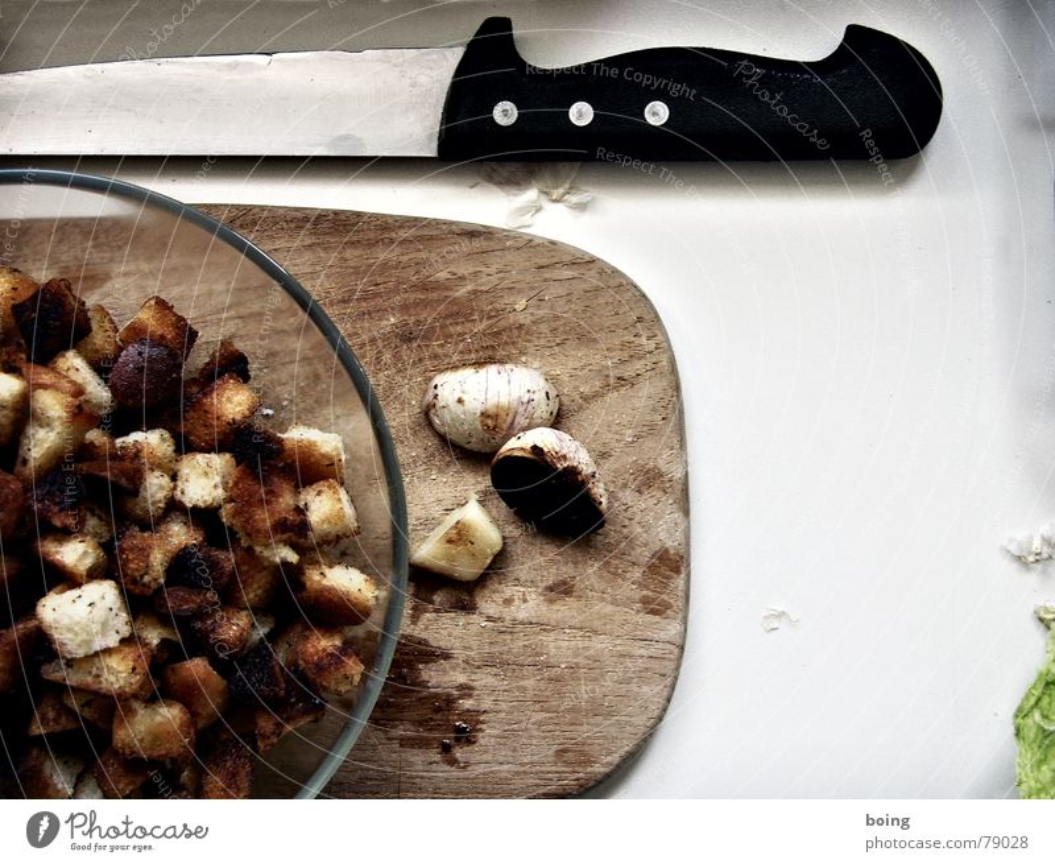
**Question:** The peeled garlic clove at column 489, row 404 is how far from the camera (millimeters)?
**Answer:** The camera is 413 millimeters from the peeled garlic clove at column 489, row 404.

**Question:** which one closer to camera, the black knife handle or the toasted bread cube at column 106, row 672?
**Answer:** Looks like the toasted bread cube.

**Question:** what is distance between the black knife handle at column 693, row 104 and the toasted bread cube at column 106, row 672
Report lengths in millimeters.
**Answer:** Roughly 203 millimeters.

**Question:** Give me the depth of point column 210, row 187. Report lengths in millimeters.
**Answer:** 441 millimeters.

**Question:** In this photo, does point column 925, row 566 lie less than 1000 millimeters from the point the shot was taken from?
**Answer:** yes

**Question:** How far away does point column 588, row 383 sit from the point where this was shot (millimeters)?
**Answer:** Around 426 millimeters.

**Question:** From where this photo was taken, how far away is point column 646, row 305 (millimeters)?
**Answer:** The camera is 430 millimeters from point column 646, row 305.

